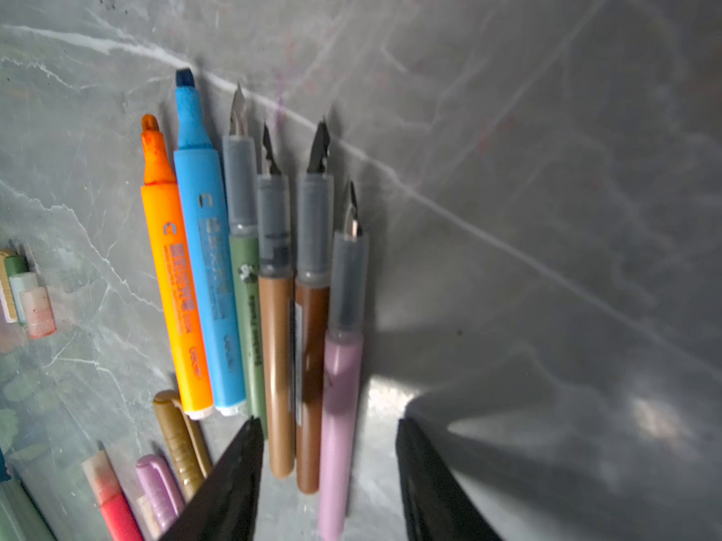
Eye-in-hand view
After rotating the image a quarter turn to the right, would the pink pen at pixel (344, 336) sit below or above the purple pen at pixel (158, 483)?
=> Below
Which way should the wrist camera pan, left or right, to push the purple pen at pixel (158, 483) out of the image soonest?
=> Right
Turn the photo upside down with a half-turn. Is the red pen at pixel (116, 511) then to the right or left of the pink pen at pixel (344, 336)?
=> Right
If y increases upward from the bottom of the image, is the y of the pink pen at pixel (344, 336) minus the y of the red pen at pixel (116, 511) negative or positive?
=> Positive
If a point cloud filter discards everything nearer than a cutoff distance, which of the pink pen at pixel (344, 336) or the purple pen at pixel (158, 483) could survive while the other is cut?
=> The purple pen
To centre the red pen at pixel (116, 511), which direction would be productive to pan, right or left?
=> Left
